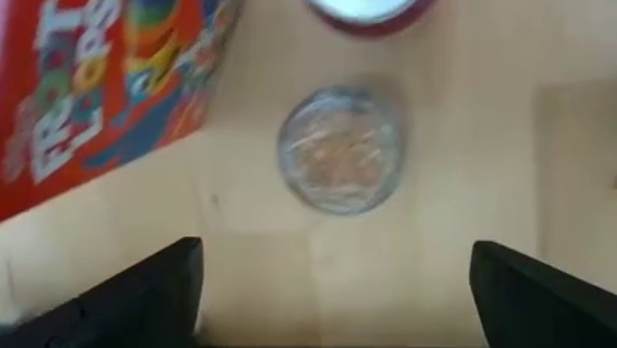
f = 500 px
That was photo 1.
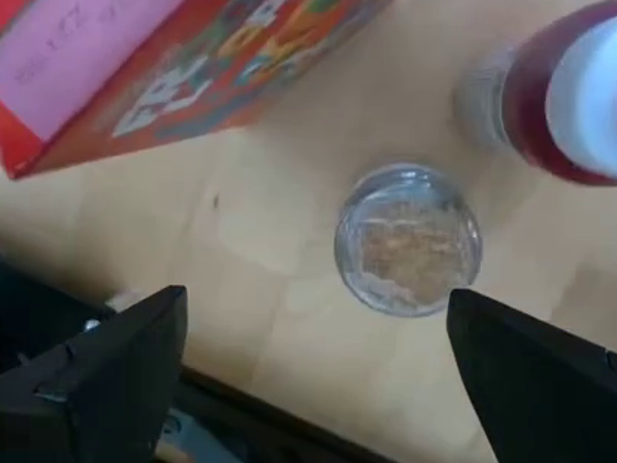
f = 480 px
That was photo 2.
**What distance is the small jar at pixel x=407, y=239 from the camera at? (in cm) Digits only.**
12.8

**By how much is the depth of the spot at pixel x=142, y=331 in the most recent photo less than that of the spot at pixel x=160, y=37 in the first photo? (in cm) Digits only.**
6.3

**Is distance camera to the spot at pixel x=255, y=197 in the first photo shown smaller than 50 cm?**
yes

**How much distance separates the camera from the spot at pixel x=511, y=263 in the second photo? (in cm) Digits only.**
18.3

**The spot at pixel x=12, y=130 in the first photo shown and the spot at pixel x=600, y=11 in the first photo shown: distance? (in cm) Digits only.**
18.7

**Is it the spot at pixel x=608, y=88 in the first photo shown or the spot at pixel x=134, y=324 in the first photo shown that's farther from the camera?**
spot at pixel x=608, y=88 in the first photo shown

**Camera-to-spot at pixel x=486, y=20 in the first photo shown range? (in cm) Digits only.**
18.3

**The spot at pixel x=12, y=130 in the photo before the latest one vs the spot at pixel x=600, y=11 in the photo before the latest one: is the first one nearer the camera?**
yes

